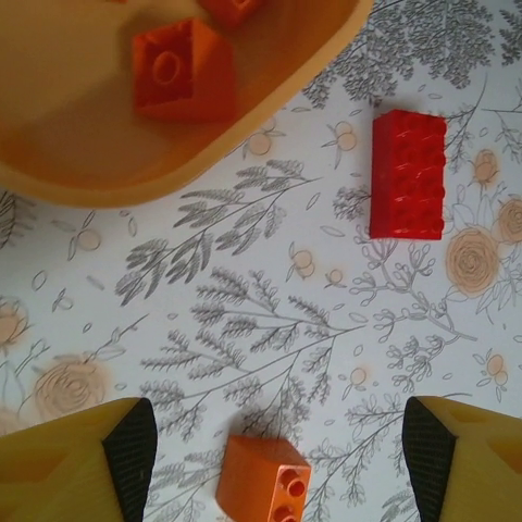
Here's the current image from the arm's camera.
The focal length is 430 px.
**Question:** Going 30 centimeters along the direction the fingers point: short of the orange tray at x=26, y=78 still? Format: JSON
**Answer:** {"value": false}

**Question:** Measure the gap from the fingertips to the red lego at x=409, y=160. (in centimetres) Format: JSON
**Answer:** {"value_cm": 15.8}

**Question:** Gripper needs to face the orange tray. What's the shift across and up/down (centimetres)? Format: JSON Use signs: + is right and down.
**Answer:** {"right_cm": -10.0, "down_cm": -6.4}

